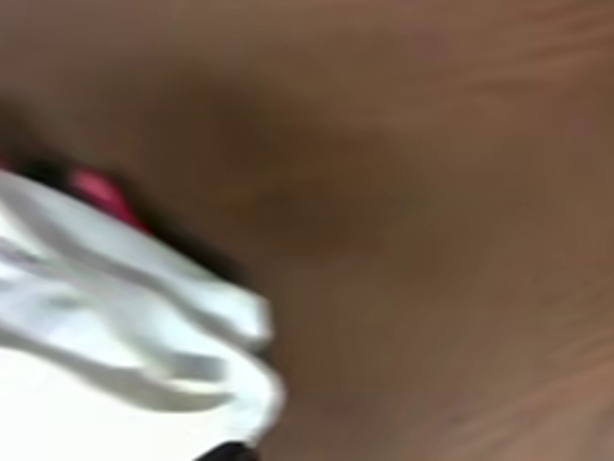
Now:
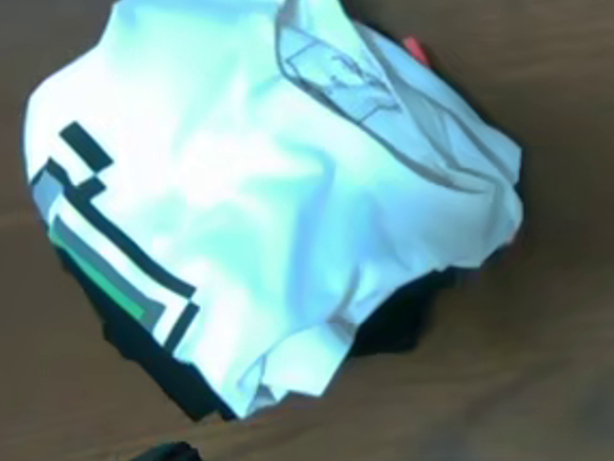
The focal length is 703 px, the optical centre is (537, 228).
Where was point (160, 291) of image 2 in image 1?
out of view
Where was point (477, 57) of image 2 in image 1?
[188, 170]
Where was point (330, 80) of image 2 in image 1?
out of view
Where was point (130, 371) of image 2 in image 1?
out of view
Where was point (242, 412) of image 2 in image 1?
out of view
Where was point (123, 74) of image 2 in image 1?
out of view
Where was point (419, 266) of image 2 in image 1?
out of view
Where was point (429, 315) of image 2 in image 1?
out of view
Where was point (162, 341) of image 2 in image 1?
out of view
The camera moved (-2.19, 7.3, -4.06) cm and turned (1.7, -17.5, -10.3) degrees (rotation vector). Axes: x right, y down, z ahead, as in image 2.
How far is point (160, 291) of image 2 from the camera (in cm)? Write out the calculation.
Match in image 1: out of view, so can't triangulate
Depth by eye: about 29.4 cm
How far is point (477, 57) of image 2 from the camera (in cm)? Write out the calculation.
Match in image 1: (188, 170)
Lens distortion: small
Without the rotation = (188, 170) rotated by (-1.7, 17.5, 10.3) degrees = (439, 158)
Parallax in y = 158 - 57 = 101 px
Pixels from centre = 158 - 228 = -70 px
Depth = (focal length * move down - pixels from centre * move ahead) / parallax = (703 * 7.3 - (-70) * (-4.06)) / 101 = (5131.9 - 284.2) / 101 = 4847.7 / 101 = 48.0 cm
